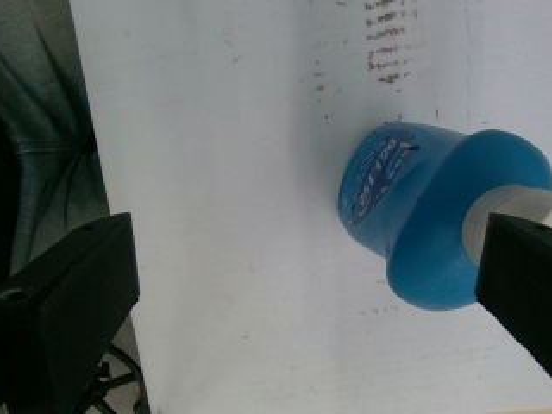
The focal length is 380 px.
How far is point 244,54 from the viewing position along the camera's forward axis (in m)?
0.29

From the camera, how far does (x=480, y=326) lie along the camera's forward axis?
0.33 meters

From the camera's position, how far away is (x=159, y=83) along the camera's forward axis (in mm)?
291

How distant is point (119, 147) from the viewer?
30.1 cm

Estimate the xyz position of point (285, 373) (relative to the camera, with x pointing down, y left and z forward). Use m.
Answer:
(0.152, -0.009, 0.342)

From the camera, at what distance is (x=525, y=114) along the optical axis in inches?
11.66

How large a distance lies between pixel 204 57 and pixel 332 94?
0.336ft

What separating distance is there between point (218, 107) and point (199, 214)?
0.09 metres

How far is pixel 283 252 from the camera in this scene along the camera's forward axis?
1.048 feet

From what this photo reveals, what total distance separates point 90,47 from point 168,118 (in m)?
0.08

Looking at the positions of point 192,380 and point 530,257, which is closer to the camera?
point 530,257

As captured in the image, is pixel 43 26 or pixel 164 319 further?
pixel 43 26

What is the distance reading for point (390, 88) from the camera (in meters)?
0.29

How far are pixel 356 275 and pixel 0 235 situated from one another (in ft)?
1.17

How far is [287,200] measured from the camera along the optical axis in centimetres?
31.0

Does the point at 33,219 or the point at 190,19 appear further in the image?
the point at 33,219

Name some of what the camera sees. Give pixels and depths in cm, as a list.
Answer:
- bottle (416, 214): 16.0 cm

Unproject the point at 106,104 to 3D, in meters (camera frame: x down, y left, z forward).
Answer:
(-0.081, 0.134, 0.295)
